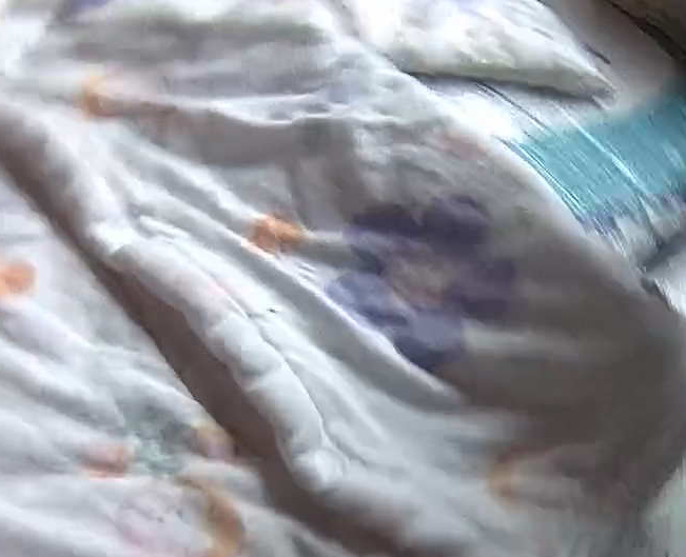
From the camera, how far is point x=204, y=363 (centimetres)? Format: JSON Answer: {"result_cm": 17.7}
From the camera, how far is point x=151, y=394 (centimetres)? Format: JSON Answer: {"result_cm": 17.1}
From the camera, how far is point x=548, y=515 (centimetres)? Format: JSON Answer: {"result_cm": 18.6}
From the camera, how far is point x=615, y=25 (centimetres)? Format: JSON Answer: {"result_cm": 55.5}
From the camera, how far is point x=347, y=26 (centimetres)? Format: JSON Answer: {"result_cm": 29.6}
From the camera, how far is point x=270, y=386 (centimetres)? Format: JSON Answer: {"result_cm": 17.5}
